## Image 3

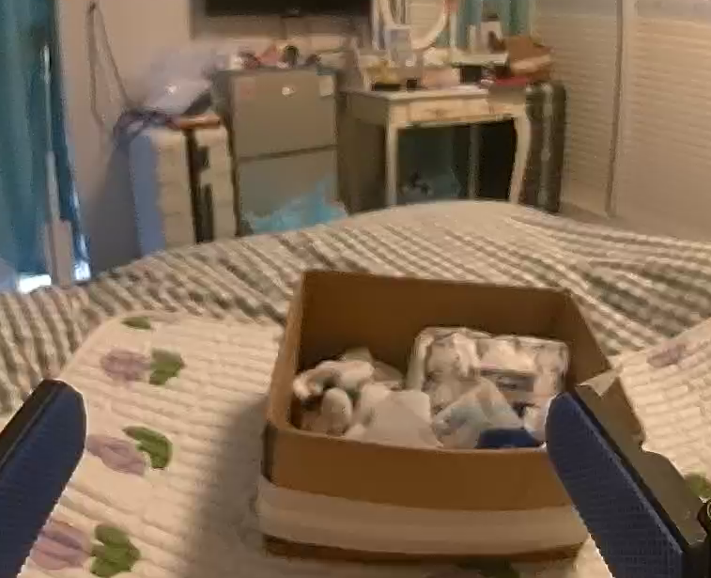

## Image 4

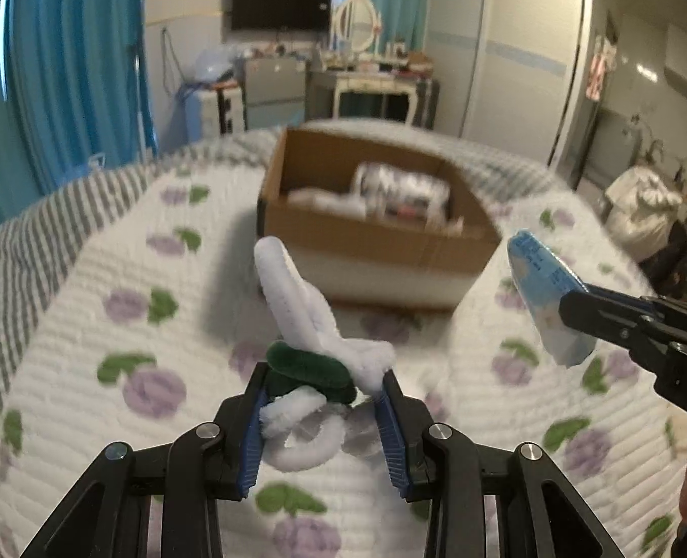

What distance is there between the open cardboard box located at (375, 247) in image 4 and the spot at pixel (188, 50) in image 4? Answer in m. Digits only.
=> 2.063
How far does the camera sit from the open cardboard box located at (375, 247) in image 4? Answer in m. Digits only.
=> 0.248
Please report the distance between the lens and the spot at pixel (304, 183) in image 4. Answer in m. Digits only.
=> 0.390
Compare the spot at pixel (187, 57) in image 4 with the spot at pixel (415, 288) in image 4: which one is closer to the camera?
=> spot at pixel (415, 288) in image 4
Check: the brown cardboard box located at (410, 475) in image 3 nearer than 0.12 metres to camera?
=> No
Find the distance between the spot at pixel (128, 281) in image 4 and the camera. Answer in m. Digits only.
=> 0.245
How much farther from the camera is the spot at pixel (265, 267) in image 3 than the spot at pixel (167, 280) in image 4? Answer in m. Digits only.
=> 0.395
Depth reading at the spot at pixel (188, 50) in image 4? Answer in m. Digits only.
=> 1.393
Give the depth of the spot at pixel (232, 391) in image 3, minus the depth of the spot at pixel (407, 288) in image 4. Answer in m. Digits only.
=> 0.176
